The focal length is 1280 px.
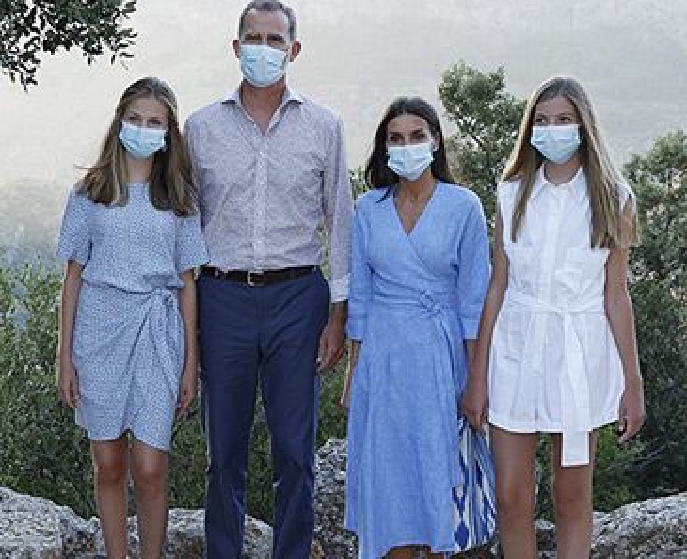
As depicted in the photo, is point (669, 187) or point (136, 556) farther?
point (669, 187)

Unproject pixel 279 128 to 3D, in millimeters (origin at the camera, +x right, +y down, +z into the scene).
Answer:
(-246, -578, 4928)

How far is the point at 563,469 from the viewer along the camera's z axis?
14.9 feet

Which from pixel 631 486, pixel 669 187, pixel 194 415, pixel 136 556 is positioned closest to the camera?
pixel 136 556

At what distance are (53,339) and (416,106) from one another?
10615 mm

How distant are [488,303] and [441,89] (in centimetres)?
1636

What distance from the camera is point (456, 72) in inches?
797

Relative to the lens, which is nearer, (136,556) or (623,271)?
(623,271)

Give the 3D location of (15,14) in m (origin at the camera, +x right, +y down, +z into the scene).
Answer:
(-1.89, -1.53, 7.39)

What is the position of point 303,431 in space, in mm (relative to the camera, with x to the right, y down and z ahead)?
(-154, 592, 4986)

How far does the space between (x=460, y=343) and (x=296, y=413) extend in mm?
687

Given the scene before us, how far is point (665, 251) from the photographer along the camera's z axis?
2075 cm

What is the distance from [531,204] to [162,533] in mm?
1903

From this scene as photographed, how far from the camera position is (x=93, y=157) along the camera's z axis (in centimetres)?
496

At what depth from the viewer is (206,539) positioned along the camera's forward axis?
5229mm

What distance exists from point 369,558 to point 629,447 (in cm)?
1277

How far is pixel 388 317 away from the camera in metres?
4.81

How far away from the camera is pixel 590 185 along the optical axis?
4501mm

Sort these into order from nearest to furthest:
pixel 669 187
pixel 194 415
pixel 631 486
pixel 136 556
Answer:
pixel 136 556 → pixel 194 415 → pixel 631 486 → pixel 669 187

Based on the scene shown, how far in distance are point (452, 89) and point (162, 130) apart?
15778mm

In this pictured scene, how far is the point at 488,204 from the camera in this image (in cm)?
1849

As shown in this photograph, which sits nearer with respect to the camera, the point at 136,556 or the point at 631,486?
the point at 136,556

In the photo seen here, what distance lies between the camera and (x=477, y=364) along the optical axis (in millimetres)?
4698
